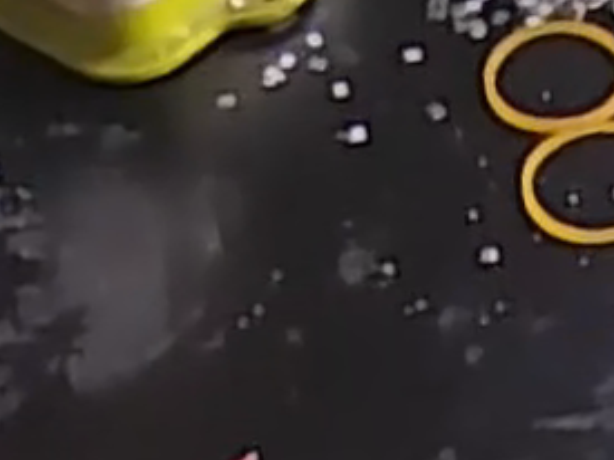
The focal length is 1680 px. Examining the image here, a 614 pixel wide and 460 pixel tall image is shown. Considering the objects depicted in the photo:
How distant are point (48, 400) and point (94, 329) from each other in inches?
0.65

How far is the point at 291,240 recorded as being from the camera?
31.5 cm

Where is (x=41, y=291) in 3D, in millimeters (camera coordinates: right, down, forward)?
(-48, 11, 320)

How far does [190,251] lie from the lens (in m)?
0.318

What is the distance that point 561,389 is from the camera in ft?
0.930

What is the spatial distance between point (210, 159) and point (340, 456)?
0.242 feet

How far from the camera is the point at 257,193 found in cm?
32.4

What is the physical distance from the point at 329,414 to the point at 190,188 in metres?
0.060

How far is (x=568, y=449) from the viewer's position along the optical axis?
276 millimetres

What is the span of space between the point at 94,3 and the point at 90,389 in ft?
0.264

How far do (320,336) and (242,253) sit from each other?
26 mm

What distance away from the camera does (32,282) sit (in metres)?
0.322

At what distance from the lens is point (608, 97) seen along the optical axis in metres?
0.324

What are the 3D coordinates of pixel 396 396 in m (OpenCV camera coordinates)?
(0.015, 0.029, 0.290)

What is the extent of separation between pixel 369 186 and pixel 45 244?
6.2 centimetres

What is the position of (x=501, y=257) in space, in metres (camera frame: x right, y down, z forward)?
(0.035, 0.005, 0.303)

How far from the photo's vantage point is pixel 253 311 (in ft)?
1.006

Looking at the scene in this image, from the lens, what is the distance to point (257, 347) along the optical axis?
0.302m
